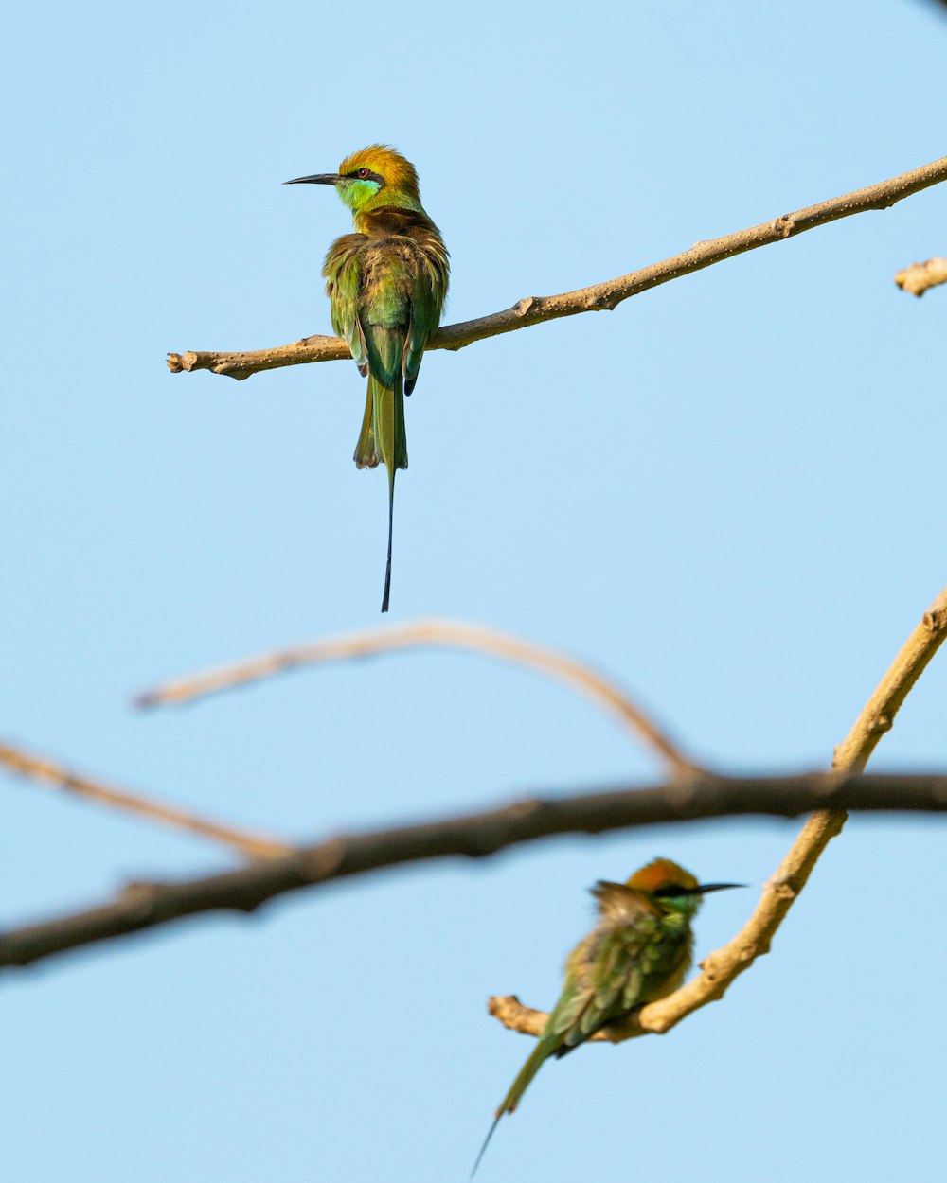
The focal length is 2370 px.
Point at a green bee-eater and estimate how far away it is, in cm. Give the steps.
Pixel: (384, 297)
Endpoints: (378, 145), (384, 609)
Size in pixels = sqrt((384 - 378)**2 + (609 - 145)**2) = 464 px
Physical size ~ 19.8 cm
Distance = focal length * physical size / size in pixels = 2370 * 19.8 / 464 = 101.1 cm
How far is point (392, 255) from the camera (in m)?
1.028
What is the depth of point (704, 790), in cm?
40.9
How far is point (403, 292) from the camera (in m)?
0.994
